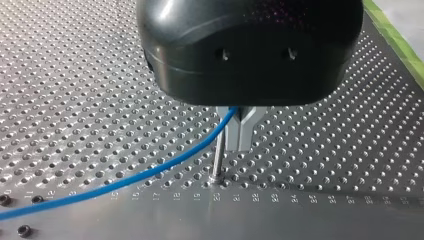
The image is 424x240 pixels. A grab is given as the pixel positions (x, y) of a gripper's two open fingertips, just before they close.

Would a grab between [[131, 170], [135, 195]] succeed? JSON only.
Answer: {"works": true}

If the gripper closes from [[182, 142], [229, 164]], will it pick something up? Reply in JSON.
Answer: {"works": false, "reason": "blocked"}

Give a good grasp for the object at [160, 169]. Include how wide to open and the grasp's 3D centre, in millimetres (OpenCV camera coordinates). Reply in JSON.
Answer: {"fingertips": [[141, 157], [151, 200]], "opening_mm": 57, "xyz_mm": [-71, 50, 313]}

